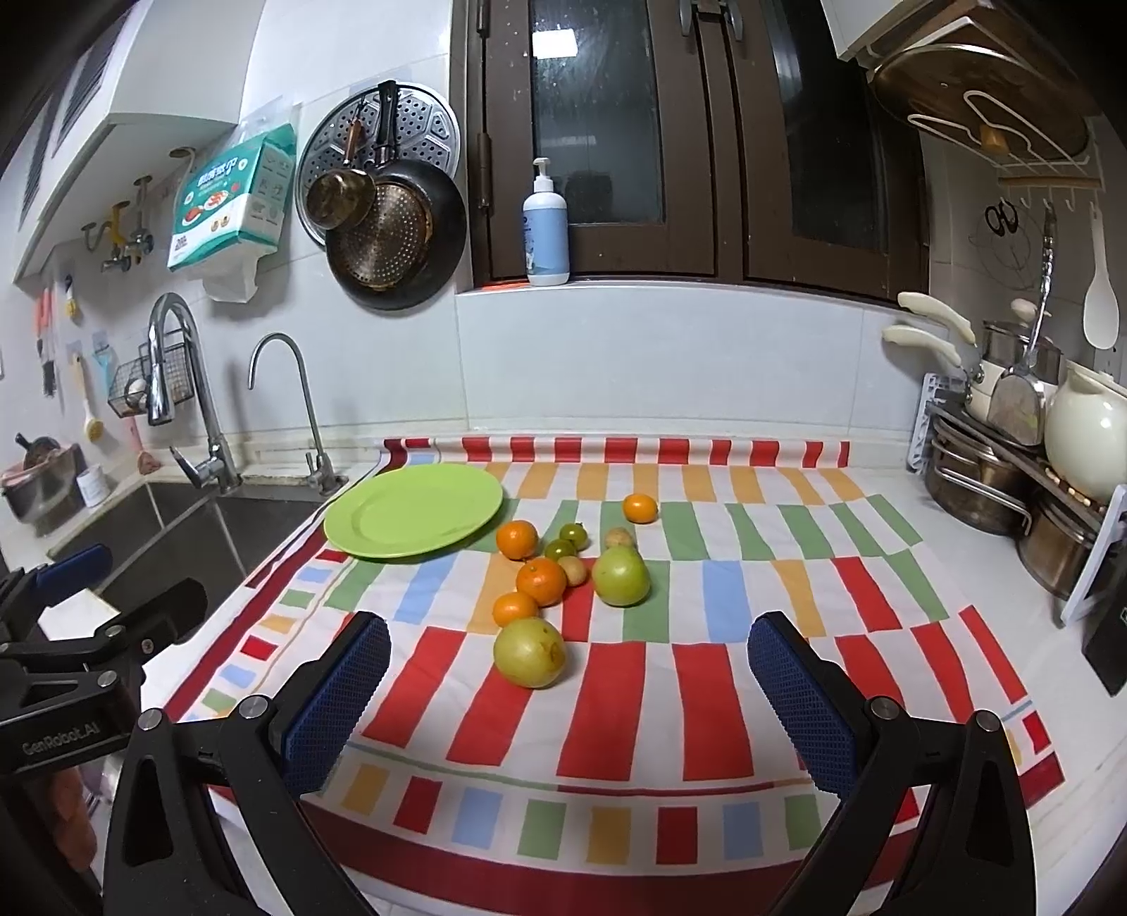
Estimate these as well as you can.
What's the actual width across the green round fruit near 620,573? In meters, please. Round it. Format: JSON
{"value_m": 0.04}
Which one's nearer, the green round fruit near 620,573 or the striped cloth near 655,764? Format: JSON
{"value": "striped cloth"}
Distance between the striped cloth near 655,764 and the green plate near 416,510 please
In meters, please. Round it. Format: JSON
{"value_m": 0.40}
